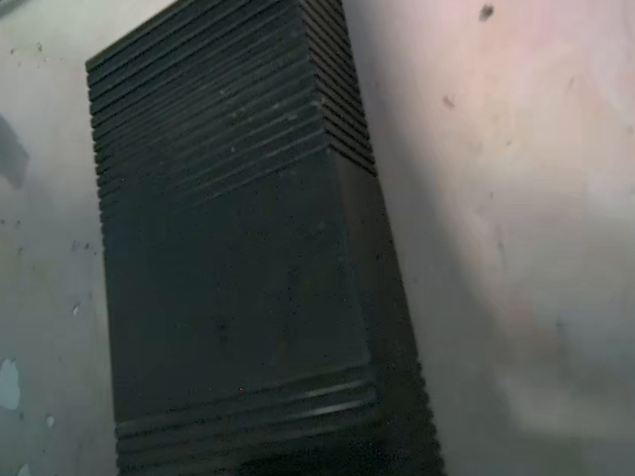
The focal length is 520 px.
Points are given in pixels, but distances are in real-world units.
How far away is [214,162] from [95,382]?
94 millimetres

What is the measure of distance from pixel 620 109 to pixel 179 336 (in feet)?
0.32

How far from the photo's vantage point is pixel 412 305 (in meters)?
0.11

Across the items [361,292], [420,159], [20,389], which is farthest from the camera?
[20,389]

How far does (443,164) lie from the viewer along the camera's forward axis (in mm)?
115

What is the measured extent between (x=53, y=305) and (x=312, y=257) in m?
0.13

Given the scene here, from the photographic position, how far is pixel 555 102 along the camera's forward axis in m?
0.10

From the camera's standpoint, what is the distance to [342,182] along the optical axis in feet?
0.33

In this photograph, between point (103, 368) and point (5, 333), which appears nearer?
point (103, 368)

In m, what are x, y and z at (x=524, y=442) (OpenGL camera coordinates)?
(0.040, -0.037, -0.099)

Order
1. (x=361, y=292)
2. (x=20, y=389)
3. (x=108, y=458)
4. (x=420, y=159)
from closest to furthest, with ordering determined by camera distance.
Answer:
(x=361, y=292)
(x=420, y=159)
(x=108, y=458)
(x=20, y=389)

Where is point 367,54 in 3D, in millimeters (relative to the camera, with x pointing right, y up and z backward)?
(13, 43, -129)

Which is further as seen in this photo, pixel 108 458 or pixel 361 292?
pixel 108 458

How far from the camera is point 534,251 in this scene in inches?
4.04

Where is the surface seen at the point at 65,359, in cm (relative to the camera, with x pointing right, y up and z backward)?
(-8.6, -3.9, -17.8)

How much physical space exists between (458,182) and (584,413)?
4.8cm

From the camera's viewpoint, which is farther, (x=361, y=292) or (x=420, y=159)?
(x=420, y=159)

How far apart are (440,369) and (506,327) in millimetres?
16

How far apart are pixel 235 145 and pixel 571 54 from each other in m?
0.07

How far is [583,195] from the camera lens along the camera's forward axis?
9.9 centimetres

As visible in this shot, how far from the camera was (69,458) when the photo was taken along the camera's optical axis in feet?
0.56

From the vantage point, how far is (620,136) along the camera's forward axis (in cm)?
9.7

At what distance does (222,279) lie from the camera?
10.8 centimetres
